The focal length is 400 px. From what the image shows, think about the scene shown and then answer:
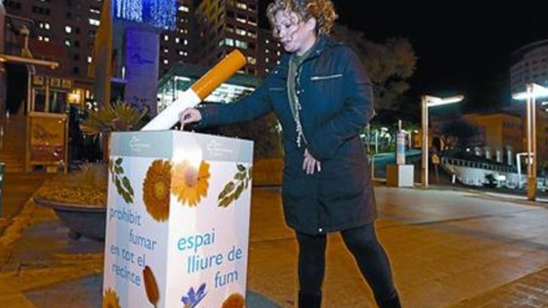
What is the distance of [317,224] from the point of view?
183 cm

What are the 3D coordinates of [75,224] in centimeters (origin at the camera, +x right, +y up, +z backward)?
(-192, -68, -376)

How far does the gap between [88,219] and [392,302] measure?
291 cm

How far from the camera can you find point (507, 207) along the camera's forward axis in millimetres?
8697

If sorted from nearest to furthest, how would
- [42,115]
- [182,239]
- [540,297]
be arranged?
[182,239] < [540,297] < [42,115]

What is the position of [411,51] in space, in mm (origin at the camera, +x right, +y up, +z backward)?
(9605, 7195, -28000)

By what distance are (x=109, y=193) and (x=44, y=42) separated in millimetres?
30445

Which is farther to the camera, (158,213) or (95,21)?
(95,21)

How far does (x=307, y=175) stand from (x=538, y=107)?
8148 cm

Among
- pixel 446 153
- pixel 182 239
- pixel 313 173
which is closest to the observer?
pixel 182 239

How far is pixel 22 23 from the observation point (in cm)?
2283

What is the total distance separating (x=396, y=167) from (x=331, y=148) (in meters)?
13.4

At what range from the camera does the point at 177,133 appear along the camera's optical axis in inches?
58.9

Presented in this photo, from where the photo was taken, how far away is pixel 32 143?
1508 cm

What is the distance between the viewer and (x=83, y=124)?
12.2 ft

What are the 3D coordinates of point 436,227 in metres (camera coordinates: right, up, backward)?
(2.28, -1.04, -5.64)

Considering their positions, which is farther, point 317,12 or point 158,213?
point 317,12

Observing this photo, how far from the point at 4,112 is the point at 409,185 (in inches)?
787

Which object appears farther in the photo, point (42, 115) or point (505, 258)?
point (42, 115)

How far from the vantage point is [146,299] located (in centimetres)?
158

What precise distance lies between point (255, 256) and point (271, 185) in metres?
9.10

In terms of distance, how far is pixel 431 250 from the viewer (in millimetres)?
4212

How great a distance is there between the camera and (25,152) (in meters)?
15.5
